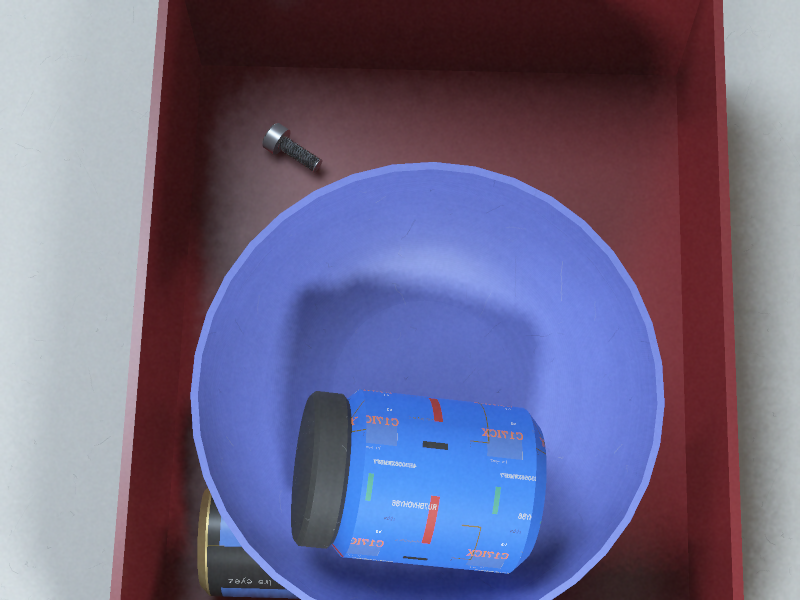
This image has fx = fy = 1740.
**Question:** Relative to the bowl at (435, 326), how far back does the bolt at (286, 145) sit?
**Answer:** 0.131 meters.

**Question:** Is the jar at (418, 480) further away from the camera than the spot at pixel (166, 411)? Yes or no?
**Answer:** No.

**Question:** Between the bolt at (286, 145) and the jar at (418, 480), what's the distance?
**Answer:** 0.265 meters.

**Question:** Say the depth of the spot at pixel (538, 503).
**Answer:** 0.699 meters.

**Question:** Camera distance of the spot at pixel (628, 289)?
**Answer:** 0.719 meters.

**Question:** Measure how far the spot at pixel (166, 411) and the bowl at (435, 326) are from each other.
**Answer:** 0.148 meters.

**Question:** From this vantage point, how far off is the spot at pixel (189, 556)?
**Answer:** 0.838 meters.

